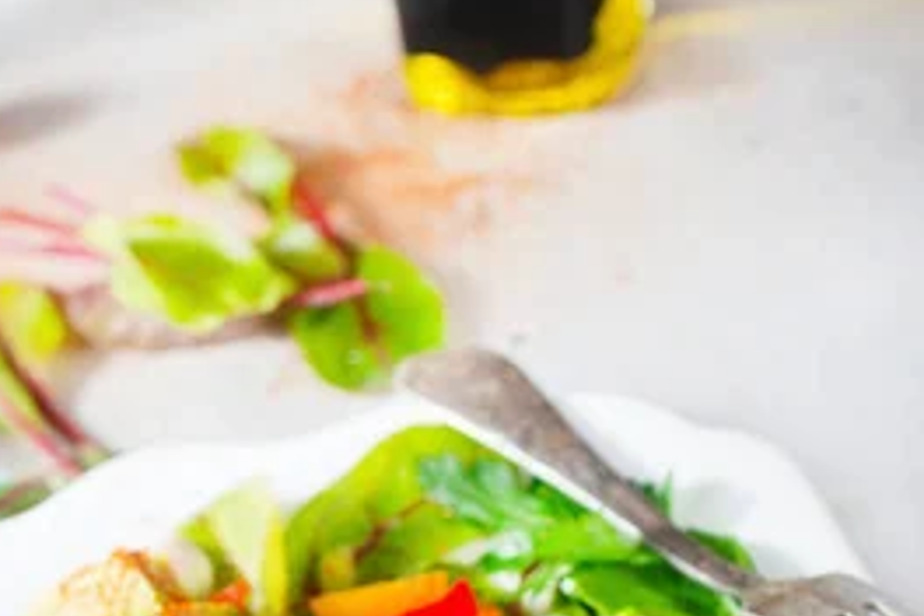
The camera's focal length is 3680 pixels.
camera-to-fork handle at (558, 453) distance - 0.685 m
